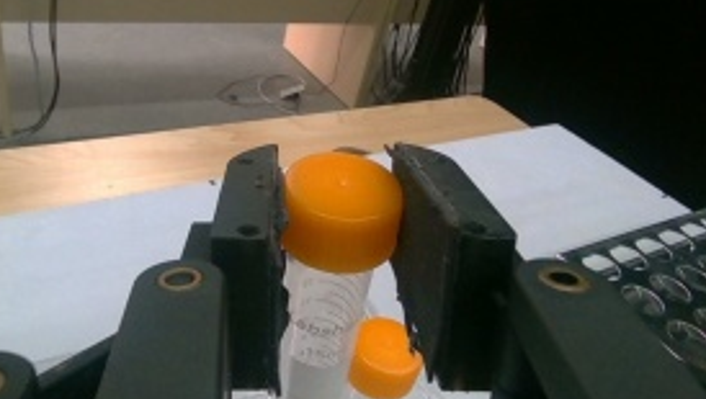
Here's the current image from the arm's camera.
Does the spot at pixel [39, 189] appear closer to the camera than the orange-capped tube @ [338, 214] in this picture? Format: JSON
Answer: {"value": false}
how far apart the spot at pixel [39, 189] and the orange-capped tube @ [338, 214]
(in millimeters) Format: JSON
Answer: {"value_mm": 341}
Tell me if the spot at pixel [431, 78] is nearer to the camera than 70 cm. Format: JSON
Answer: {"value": false}
